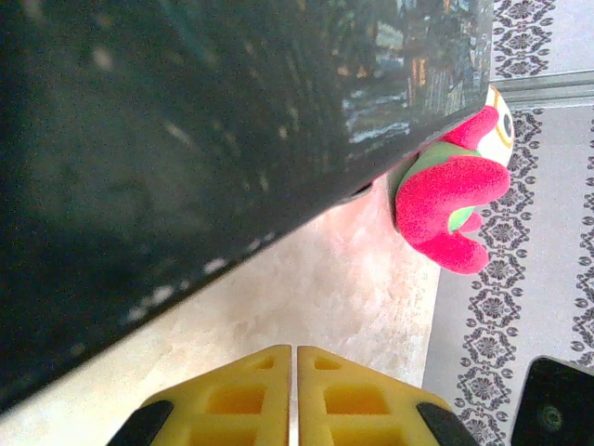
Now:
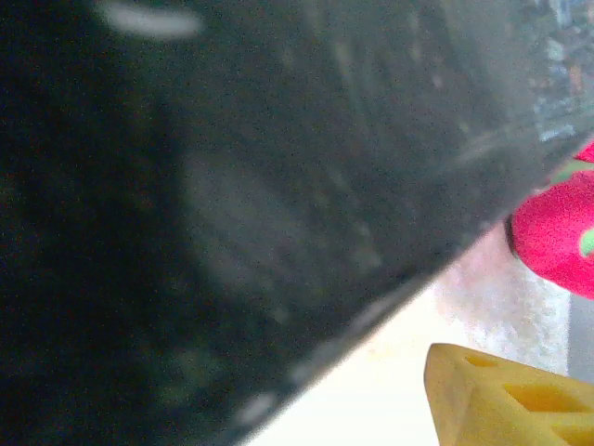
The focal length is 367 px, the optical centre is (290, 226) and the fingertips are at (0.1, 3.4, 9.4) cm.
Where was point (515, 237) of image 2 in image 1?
[397, 212]
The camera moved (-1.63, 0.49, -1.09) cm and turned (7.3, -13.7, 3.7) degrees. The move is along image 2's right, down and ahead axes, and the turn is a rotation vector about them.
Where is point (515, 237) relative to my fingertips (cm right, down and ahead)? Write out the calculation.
Match in image 1: (397, 212)
Lens distortion: small, but there's too little parallax to triangulate reliably
Depth ≈ 29.2 cm
Right of the camera ≈ 18.1 cm
Down from the camera ≈ 0.9 cm
From the fingertips = (right, down, depth) - fingertips = (18.1, 0.9, 29.2) - (0.1, 3.4, 9.4) = (18.0, -2.5, 19.8) cm
Between the fingers? no
